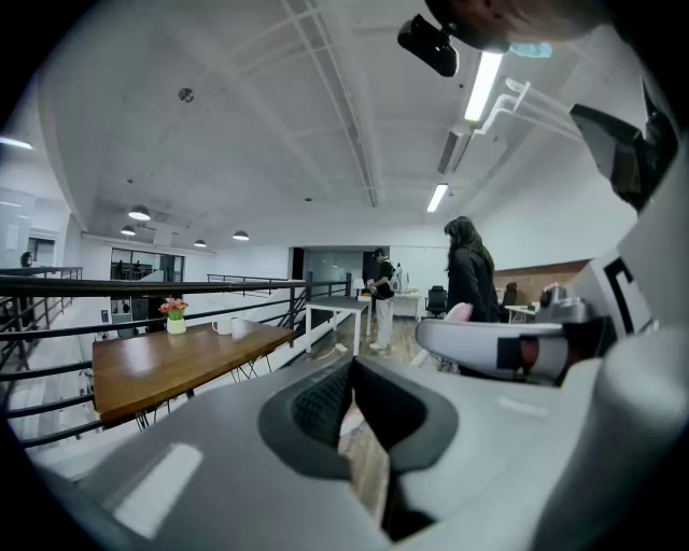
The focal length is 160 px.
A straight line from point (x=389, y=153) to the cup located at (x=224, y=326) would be 11.4 feet long.
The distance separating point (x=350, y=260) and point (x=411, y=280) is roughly 9.2 feet.
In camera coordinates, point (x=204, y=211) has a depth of 14.5 feet.
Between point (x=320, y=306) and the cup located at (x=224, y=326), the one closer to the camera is the cup located at (x=224, y=326).
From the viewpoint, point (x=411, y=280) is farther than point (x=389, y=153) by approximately 6.9 feet.
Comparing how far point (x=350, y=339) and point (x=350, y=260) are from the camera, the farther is point (x=350, y=260).
